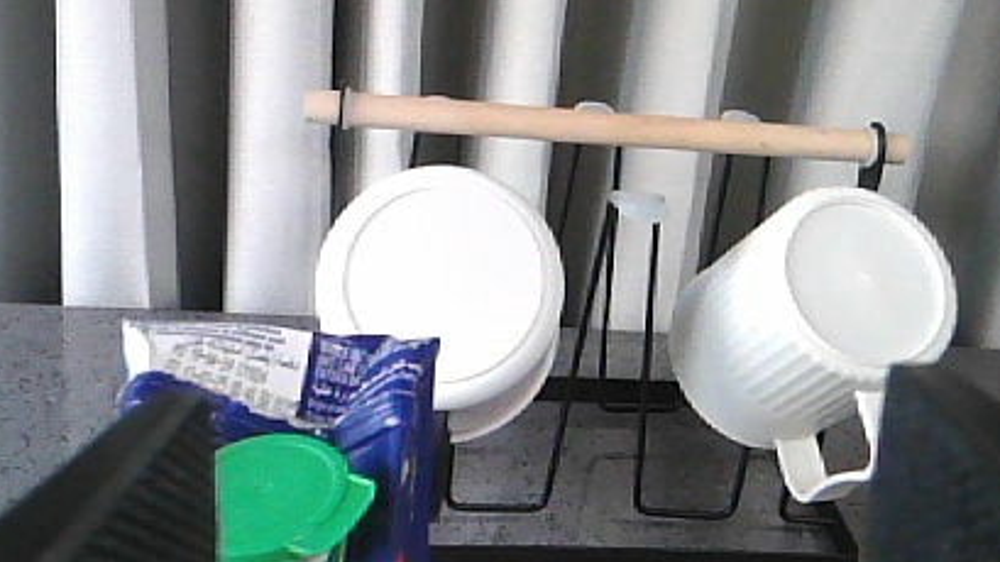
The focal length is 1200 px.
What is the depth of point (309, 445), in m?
0.220
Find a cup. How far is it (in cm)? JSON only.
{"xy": [793, 328], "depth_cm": 42.1}
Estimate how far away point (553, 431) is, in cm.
57.8
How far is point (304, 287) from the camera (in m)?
0.649
